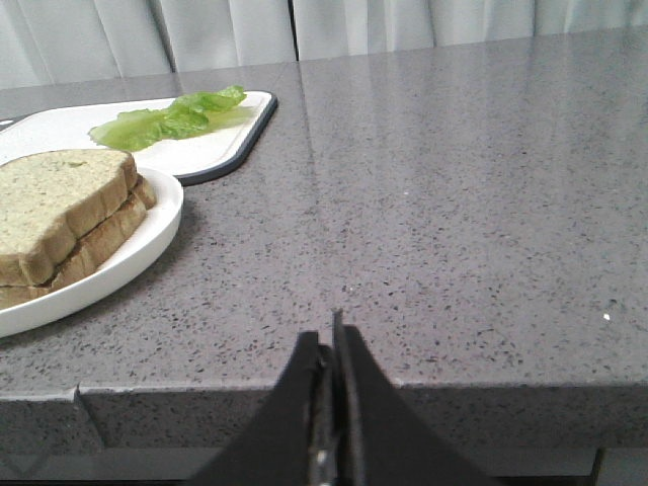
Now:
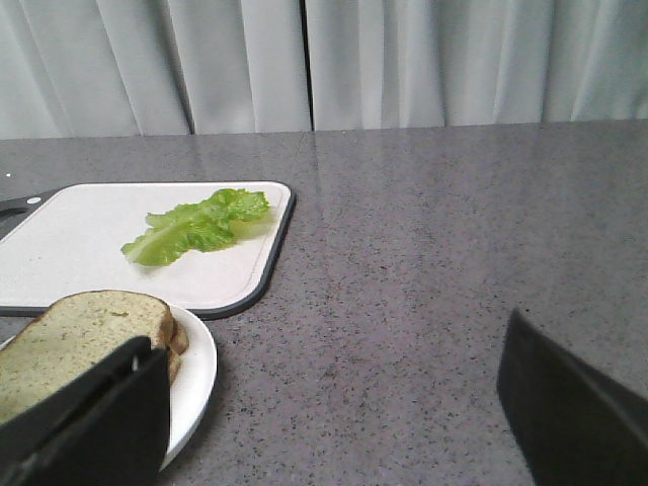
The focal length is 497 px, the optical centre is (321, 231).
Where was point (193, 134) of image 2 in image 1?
[175, 72]
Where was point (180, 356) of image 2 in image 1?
[147, 209]
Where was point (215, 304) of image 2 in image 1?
[187, 171]
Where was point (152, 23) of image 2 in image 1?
out of view
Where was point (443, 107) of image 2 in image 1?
[431, 26]
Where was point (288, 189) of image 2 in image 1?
[269, 95]
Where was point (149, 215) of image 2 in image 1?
[121, 113]
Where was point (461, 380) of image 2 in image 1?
[453, 205]
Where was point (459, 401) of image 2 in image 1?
[450, 219]
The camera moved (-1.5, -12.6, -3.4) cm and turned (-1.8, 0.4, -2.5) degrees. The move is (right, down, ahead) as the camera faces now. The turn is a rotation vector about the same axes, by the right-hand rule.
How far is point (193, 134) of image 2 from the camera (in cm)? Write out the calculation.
Match in image 1: (175, 72)
Lens distortion: small
Corrected for the turn = (175, 72) rotated by (1.8, -0.4, 2.5) degrees = (177, 48)
Shift in y = 48 - 134 = -86 px
Pixels from centre = 48 - 231 = -183 px
Depth = (focal length * move down - pixels from centre * move ahead) / shift = (497 * (-12.6) - (-183) * (-3.4)) / (-86) = (-6262.2 - 622.2) / (-86) = -6884.4 / (-86) = 80.1 cm
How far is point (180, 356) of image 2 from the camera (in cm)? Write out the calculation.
Match in image 1: (147, 209)
Lens distortion: small
Corrected for the turn = (147, 209) rotated by (1.8, -0.4, 2.5) degrees = (144, 186)
Shift in y = 186 - 356 = -170 px
Pixels from centre = 186 - 231 = -45 px
Depth = (focal length * move down - pixels from centre * move ahead) / shift = (497 * (-12.6) - (-45) * (-3.4)) / (-170) = (-6262.2 - 153) / (-170) = -6415.2 / (-170) = 37.7 cm
